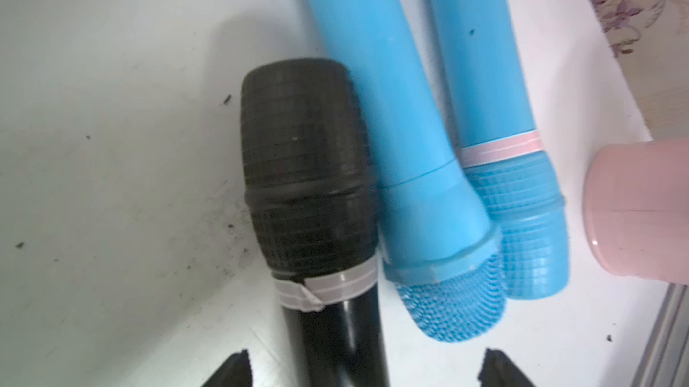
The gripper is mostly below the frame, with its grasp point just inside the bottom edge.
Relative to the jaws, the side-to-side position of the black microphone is 1.9 centimetres left.
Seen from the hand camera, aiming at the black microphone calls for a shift up.
